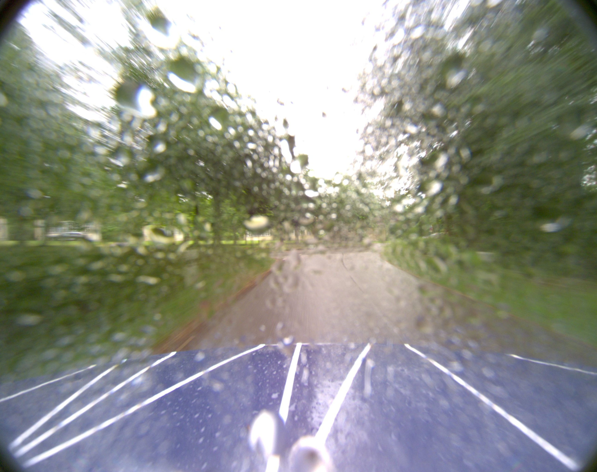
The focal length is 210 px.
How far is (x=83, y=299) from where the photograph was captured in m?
4.59

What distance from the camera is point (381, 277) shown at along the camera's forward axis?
897 centimetres

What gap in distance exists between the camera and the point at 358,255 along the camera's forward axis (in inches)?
822

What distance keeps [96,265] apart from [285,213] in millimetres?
29552

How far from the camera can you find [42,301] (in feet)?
12.6

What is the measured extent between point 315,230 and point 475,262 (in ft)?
117

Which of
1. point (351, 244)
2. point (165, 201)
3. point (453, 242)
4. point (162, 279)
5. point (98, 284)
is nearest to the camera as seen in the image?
point (98, 284)

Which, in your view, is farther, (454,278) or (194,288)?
(454,278)

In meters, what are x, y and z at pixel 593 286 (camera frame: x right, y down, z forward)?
(9.59, 1.57, 6.85)

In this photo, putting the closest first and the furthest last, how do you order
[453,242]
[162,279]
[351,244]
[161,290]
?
1. [161,290]
2. [162,279]
3. [453,242]
4. [351,244]

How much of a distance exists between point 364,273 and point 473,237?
17.1 ft

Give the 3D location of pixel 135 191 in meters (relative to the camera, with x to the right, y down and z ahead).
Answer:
(-8.39, -2.39, 10.72)

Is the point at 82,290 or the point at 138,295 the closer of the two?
the point at 82,290

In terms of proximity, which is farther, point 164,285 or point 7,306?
point 164,285

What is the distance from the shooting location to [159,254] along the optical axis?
8.54 m

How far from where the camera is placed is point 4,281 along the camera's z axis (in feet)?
12.9

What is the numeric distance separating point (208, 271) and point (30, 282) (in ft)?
14.6

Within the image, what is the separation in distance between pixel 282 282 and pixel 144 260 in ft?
15.9

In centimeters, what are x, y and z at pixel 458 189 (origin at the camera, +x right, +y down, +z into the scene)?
(743, -228, 979)

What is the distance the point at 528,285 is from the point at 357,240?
163 ft

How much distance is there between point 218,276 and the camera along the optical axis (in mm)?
7694

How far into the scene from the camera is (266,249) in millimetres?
29282

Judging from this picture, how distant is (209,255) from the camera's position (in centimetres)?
994
